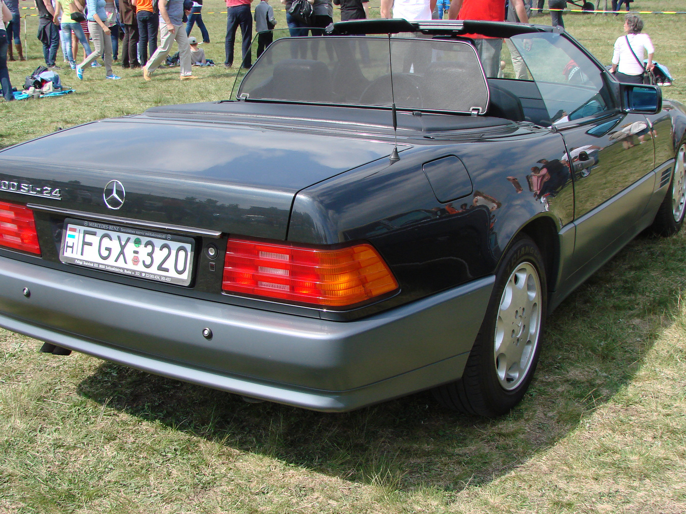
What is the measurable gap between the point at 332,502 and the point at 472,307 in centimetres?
75

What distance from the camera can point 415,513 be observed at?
6.70 feet

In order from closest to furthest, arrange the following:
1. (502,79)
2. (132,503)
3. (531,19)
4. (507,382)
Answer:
(132,503)
(507,382)
(502,79)
(531,19)

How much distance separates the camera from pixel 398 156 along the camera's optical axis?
2096mm

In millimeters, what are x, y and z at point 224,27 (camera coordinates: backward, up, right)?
(-23036, 7788, -4026)

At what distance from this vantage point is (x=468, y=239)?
2162 millimetres

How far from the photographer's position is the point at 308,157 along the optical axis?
211cm

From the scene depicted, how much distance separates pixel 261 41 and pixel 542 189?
1.90 metres

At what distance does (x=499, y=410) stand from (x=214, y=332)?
114cm

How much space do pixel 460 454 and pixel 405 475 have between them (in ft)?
0.76

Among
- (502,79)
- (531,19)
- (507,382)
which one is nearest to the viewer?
(507,382)

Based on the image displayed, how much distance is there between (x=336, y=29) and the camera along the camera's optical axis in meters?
3.57

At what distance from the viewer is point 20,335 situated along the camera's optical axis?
327cm

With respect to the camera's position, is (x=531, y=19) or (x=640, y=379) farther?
(x=531, y=19)

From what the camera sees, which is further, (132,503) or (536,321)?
(536,321)

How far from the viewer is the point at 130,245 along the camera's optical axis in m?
2.10

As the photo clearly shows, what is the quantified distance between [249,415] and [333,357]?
2.89ft

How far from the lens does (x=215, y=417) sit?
8.43 ft

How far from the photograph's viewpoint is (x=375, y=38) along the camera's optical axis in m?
3.00

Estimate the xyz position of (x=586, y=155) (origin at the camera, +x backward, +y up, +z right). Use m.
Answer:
(-2.95, 0.44, 1.05)

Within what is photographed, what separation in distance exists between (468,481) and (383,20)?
2217 mm

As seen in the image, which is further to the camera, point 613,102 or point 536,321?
point 613,102

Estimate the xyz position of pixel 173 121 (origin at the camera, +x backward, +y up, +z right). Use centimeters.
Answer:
(-272, 54, -68)
